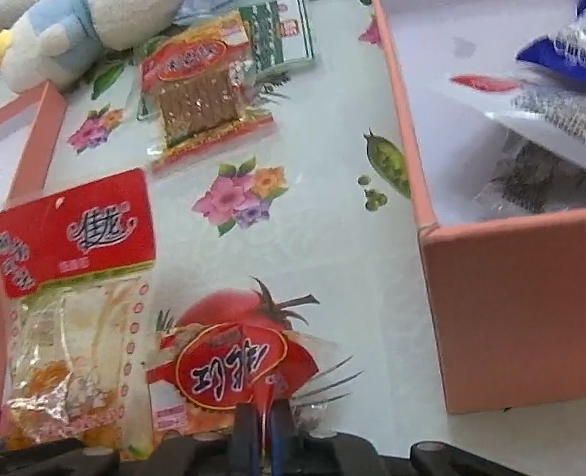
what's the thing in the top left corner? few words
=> a plush toy
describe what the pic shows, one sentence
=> A gripper is over a table with a flower and vegetable print cover, with several packaged snacks lying on it, a plush toy at the top left and an open pink box holding more packets on the right.
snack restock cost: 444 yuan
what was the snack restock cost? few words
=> 444 yuan
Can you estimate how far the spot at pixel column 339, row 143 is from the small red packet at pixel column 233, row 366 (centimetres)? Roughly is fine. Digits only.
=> 18
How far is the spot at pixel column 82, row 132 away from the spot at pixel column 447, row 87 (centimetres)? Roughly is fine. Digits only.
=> 32
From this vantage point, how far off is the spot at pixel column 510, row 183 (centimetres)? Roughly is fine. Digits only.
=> 22
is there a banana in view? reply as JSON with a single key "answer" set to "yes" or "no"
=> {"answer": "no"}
